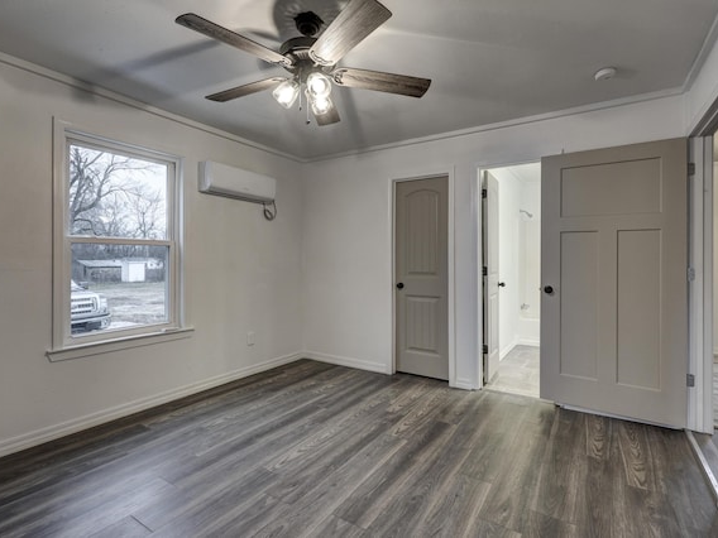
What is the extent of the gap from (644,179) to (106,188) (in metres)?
3.94

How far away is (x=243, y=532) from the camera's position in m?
1.66

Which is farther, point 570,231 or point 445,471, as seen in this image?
point 570,231

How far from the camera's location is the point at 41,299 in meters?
2.41

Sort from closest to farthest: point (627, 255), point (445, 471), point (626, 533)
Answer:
1. point (626, 533)
2. point (445, 471)
3. point (627, 255)

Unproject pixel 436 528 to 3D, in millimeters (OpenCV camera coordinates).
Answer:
(347, 1166, 1711)

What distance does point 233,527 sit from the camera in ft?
5.54

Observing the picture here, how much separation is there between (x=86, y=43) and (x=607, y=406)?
422 cm

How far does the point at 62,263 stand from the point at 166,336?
0.96 m

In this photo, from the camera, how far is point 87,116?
103 inches

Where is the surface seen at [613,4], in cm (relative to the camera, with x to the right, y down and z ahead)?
(122, -127, 186)

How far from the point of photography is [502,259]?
4.61 m

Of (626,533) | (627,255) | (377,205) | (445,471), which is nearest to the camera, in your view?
(626,533)

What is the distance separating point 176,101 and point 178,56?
0.72 meters

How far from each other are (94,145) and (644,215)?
4011mm

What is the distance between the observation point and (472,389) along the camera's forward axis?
11.6ft

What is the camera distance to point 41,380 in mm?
2403

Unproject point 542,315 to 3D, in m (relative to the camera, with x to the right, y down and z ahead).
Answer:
(1.51, 0.38, 3.16)

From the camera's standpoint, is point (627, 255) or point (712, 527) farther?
point (627, 255)

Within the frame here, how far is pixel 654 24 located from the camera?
2.02 m

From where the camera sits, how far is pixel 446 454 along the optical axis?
93.5 inches

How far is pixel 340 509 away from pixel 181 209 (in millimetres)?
2643

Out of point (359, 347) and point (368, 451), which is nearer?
point (368, 451)
